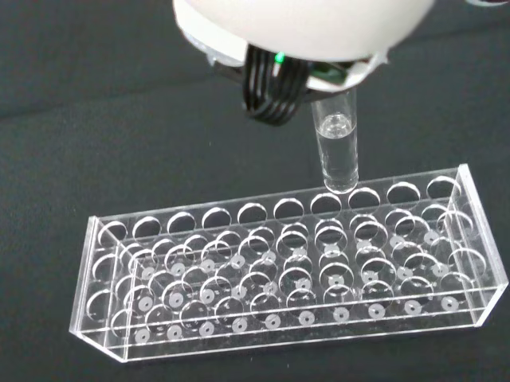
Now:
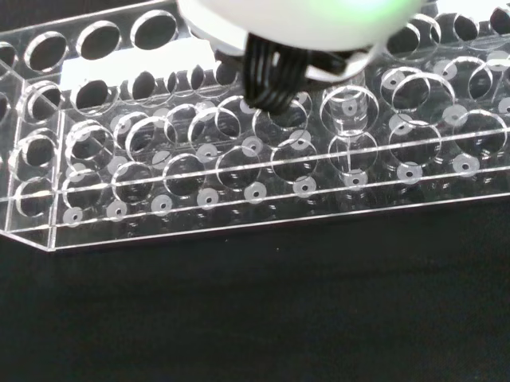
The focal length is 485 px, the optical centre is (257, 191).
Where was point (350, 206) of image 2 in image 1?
[338, 333]
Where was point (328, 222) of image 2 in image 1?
[323, 345]
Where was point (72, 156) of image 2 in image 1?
[142, 291]
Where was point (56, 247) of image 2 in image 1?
[128, 359]
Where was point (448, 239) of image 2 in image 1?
[403, 359]
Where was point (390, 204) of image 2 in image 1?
[365, 332]
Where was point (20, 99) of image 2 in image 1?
[119, 256]
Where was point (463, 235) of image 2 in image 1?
[413, 357]
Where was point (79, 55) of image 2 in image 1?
[165, 232]
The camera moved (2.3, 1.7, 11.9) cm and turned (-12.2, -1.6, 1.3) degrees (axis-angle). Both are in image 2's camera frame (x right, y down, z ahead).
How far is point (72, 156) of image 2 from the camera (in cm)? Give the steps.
Match in image 1: (142, 291)
Lens distortion: small
With the camera's turn undone = (142, 291) rotated by (12.2, 1.6, -1.3) degrees = (160, 188)
Disparity in x = 160 - 72 = 88 px
Pixels from centre = 160 - 257 = -97 px
Depth = (focal length * move right - pixels from centre * move ahead) / disparity = (485 * 2.3 - (-97) * 11.9) / 88 = (1115.5 - (-1154.3)) / 88 = 2269.8 / 88 = 25.8 cm
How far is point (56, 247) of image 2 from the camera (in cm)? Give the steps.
Match in image 1: (128, 359)
Lens distortion: small
With the camera's turn undone = (128, 359) rotated by (12.2, 1.6, -1.3) degrees = (151, 252)
Disparity in x = 151 - 56 = 95 px
Pixels from centre = 151 - 257 = -106 px
Depth = (focal length * move right - pixels from centre * move ahead) / disparity = (485 * 2.3 - (-106) * 11.9) / 95 = (1115.5 - (-1261.4)) / 95 = 2376.9 / 95 = 25.0 cm
